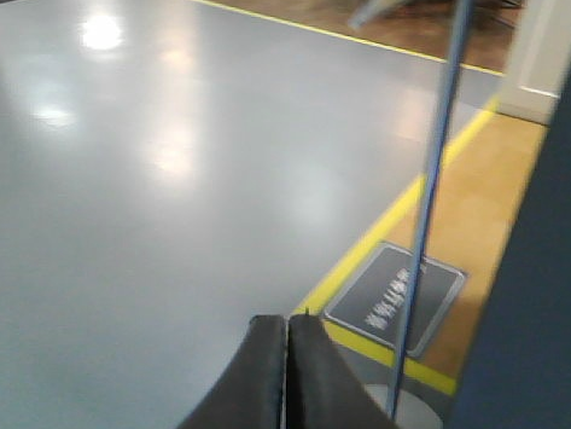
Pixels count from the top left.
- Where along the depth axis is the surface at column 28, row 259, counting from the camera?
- About 1.74 m.
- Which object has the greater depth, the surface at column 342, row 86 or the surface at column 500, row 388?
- The surface at column 342, row 86.
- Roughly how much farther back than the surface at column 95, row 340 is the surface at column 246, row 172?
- About 0.71 m.
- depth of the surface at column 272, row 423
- About 0.08 m.
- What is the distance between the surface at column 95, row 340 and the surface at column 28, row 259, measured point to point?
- About 0.42 m.
